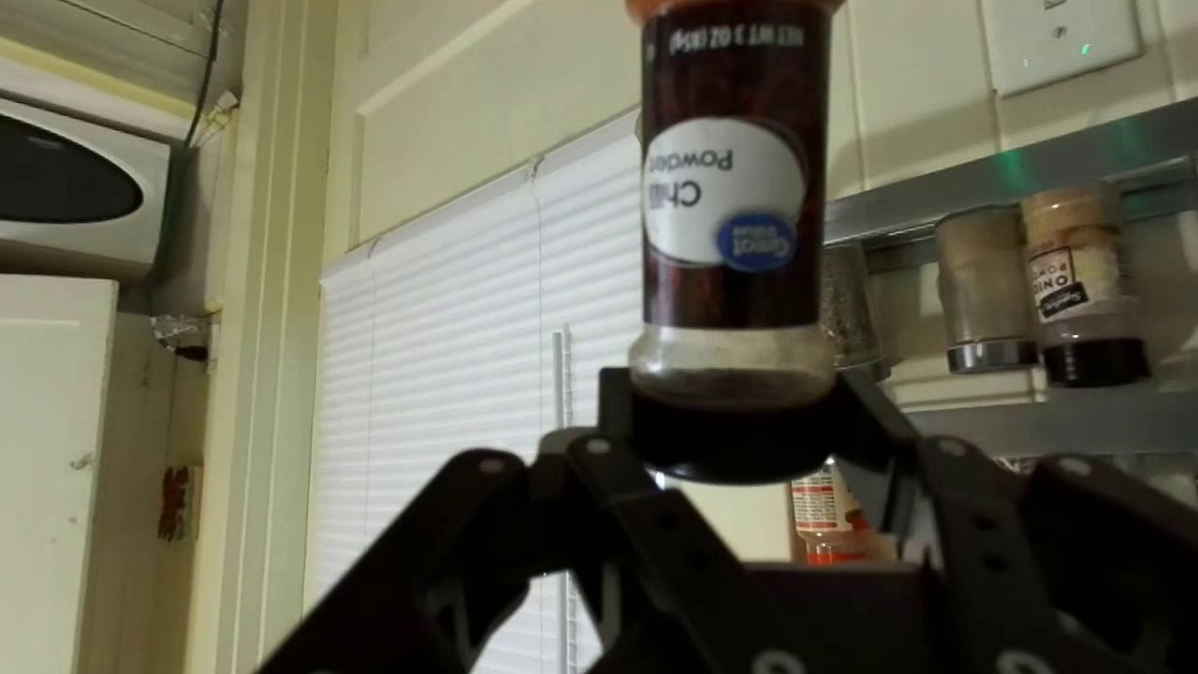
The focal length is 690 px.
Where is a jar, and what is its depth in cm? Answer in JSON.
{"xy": [979, 235], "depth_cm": 36.2}
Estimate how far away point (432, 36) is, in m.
1.112
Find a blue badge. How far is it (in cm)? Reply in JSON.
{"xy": [754, 237], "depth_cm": 13.8}
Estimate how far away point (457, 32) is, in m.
1.062
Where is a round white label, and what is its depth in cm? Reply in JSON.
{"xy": [722, 176], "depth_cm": 13.8}
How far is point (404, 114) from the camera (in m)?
1.164
